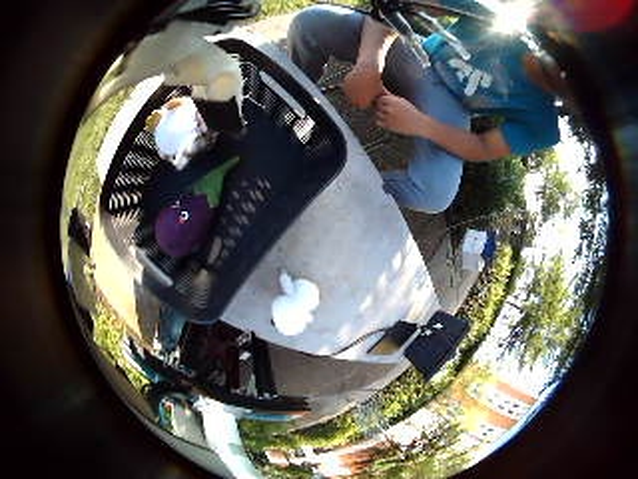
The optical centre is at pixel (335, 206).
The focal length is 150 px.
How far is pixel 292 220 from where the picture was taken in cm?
18.1

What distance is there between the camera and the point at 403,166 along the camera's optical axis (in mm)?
1142

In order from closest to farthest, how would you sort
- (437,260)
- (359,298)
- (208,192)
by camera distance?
(208,192), (359,298), (437,260)

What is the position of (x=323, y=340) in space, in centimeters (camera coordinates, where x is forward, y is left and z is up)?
(45.2, 3.8, -42.9)

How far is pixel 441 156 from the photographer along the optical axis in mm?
367

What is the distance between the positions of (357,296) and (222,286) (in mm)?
394

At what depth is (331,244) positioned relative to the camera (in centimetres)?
37.7

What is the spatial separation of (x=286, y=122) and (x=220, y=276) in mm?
313

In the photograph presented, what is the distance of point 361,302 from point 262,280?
33.7cm

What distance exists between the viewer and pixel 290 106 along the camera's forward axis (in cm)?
19.3

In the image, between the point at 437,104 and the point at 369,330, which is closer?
the point at 437,104

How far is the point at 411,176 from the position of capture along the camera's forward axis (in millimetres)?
454

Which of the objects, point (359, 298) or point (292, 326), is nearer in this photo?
point (292, 326)

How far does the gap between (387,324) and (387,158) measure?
1096mm

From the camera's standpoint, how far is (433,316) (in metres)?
0.86

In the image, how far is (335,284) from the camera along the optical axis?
16.14 inches

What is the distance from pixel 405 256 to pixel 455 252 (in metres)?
1.76

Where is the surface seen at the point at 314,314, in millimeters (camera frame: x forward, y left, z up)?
(401, 61, -277)

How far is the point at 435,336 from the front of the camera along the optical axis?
0.74 m

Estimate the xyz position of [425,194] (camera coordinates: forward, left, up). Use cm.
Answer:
(42.2, -28.5, 8.2)

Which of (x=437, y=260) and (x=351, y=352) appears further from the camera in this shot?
(x=437, y=260)

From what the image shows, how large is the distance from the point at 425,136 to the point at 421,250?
1358mm

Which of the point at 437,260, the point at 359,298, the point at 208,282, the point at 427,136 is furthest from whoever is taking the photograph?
the point at 437,260
